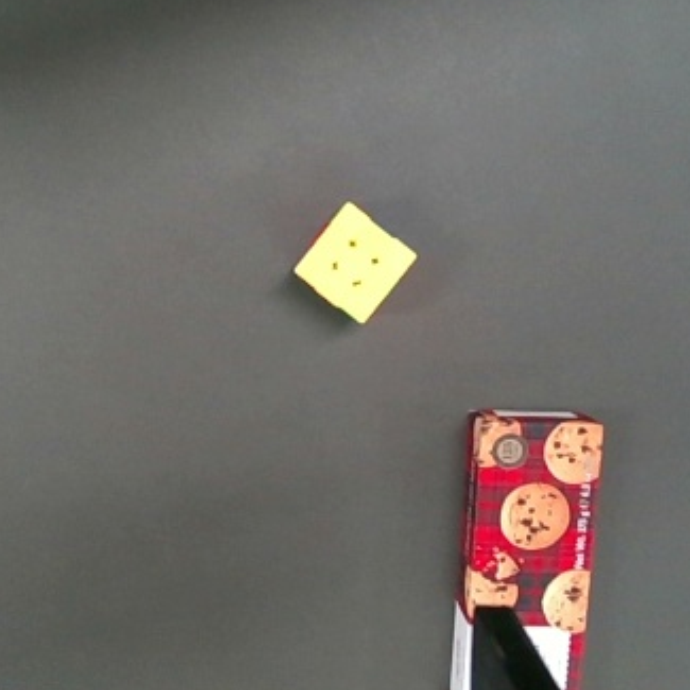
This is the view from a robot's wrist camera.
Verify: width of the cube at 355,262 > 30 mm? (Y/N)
Y
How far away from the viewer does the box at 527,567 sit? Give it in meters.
0.565 m
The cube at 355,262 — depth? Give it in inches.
20.4 in
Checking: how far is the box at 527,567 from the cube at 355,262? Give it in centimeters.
24.6 cm
